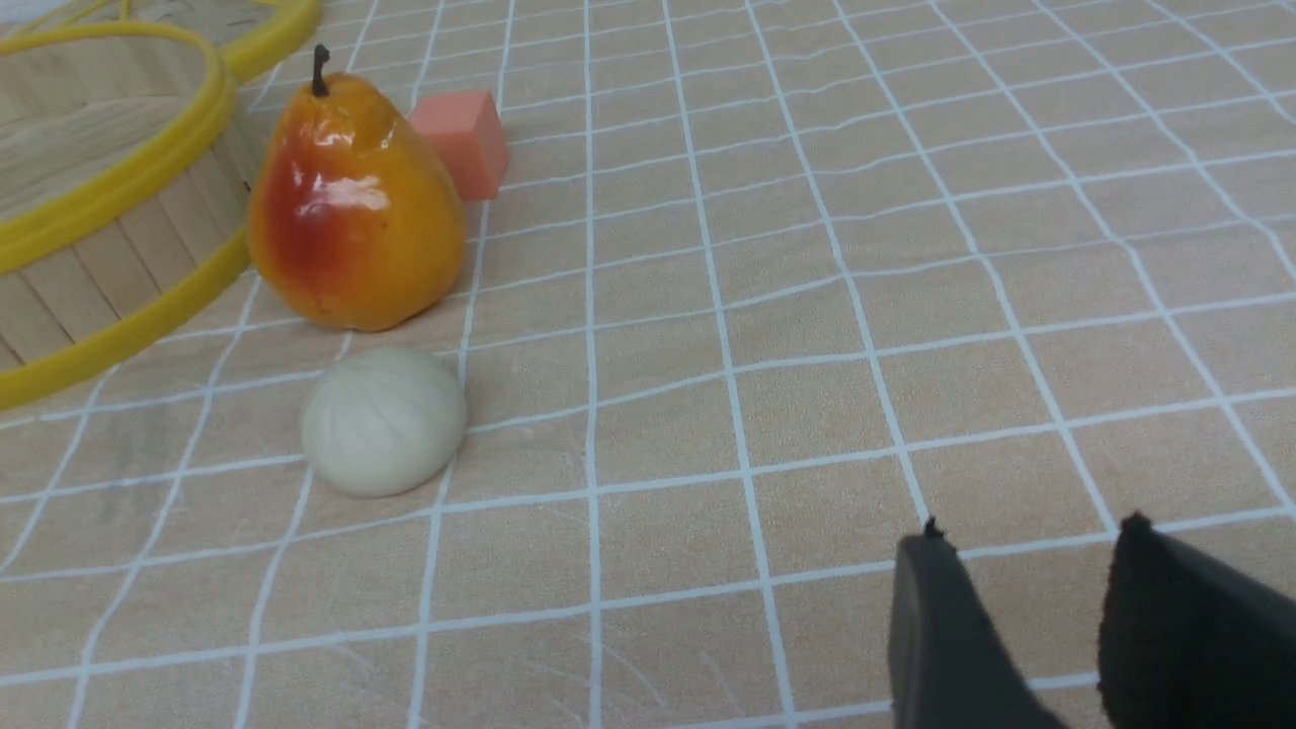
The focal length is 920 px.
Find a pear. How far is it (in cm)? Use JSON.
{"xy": [349, 204], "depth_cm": 32.0}
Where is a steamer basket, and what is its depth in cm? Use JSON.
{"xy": [112, 204], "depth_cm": 34.9}
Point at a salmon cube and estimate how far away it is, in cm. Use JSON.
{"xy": [461, 143], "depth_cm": 40.5}
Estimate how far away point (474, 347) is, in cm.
34.8
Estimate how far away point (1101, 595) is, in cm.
24.3
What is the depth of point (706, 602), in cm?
25.5
